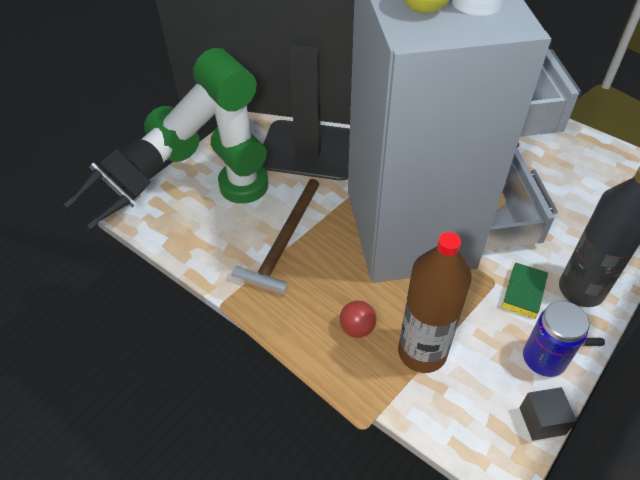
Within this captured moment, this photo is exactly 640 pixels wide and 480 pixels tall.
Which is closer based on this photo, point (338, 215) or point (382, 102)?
point (382, 102)

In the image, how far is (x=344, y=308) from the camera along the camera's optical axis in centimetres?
108.0

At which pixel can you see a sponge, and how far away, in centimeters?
[525,290], 113.5 centimeters

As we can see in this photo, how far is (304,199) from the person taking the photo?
1.285 m

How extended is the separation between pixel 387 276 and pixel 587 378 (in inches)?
15.35

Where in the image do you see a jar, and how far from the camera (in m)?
(556,338), 0.965 m

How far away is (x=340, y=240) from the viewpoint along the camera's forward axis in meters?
1.246

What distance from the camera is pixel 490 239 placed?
117.8 centimetres

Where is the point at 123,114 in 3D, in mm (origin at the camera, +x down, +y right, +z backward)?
(-573, -897, -2787)

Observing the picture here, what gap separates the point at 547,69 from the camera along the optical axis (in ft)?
3.212

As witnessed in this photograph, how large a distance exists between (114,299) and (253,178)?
108.2cm

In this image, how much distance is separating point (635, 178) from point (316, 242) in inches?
23.14

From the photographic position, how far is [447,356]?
105.7cm

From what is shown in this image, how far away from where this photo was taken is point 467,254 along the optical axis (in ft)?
3.784

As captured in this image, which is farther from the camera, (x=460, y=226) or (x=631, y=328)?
(x=631, y=328)

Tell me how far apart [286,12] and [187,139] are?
0.321m

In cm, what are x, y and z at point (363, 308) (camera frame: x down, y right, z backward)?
(12.0, 7.6, -106.5)

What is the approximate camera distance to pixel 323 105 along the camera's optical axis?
1.305 meters

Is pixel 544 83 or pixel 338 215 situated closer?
pixel 544 83
